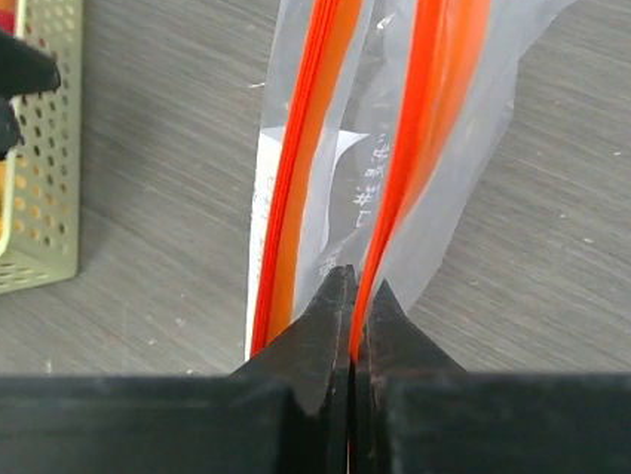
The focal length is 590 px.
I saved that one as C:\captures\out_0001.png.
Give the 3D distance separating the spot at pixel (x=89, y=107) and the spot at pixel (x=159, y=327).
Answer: approx. 19.3 cm
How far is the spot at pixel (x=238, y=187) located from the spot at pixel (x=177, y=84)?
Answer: approx. 10.8 cm
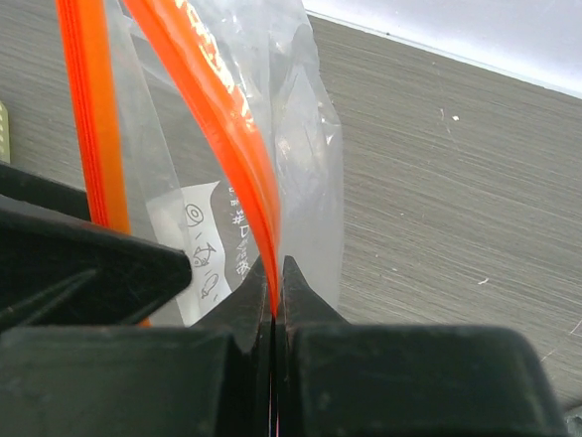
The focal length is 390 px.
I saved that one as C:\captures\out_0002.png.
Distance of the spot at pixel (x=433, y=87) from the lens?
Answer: approx. 50.9 cm
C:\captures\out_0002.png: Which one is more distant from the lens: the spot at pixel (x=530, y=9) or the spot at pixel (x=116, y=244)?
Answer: the spot at pixel (x=530, y=9)
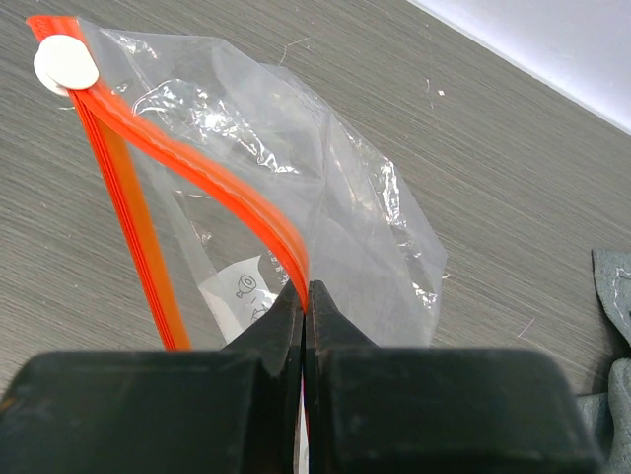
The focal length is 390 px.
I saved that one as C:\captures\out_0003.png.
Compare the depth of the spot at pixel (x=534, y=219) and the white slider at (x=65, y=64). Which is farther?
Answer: the spot at pixel (x=534, y=219)
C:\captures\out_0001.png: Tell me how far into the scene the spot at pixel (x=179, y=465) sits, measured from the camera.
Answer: approx. 3.3 cm
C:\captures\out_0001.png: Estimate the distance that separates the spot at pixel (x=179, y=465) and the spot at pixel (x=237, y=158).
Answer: approx. 40.3 cm
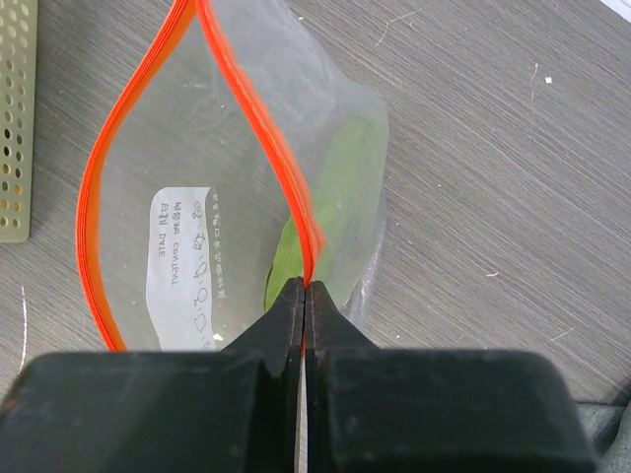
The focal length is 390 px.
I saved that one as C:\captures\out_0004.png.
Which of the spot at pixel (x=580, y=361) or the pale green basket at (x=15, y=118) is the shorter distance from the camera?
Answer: the pale green basket at (x=15, y=118)
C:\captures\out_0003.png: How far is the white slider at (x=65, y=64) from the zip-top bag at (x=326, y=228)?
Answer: approx. 23.1 cm
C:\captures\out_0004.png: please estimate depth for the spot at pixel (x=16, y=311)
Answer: approx. 34.9 cm
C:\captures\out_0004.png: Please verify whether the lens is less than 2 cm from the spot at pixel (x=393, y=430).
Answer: nope
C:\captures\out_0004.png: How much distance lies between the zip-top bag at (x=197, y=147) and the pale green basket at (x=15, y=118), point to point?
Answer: approx. 15.2 cm
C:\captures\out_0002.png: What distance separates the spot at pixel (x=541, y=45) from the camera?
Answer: approx. 51.6 cm
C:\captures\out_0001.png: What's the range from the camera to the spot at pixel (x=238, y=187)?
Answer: approx. 41.9 cm
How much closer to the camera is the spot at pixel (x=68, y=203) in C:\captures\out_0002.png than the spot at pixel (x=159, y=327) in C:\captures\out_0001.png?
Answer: 25.1 cm
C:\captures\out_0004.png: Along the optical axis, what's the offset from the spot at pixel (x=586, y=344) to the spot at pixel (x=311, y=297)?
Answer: approx. -25.7 cm
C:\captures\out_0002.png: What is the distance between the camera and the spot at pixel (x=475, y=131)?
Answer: approx. 47.8 cm
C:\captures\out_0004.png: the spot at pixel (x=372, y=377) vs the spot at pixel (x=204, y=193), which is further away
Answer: the spot at pixel (x=204, y=193)
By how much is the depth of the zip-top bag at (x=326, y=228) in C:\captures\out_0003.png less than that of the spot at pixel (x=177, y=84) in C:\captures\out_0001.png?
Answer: 13.7 cm
